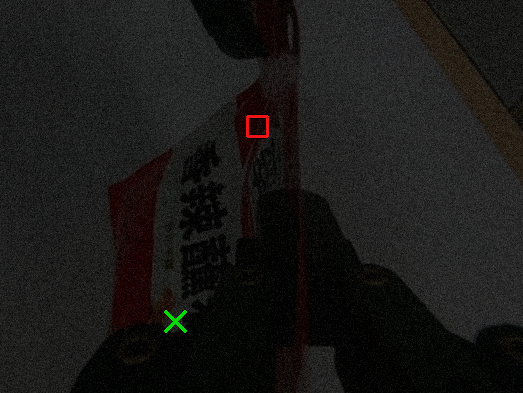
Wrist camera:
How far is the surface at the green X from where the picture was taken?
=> Roughly 15.7 centimetres
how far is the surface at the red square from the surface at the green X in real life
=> Roughly 9.3 centimetres
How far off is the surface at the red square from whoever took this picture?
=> Roughly 15.6 centimetres
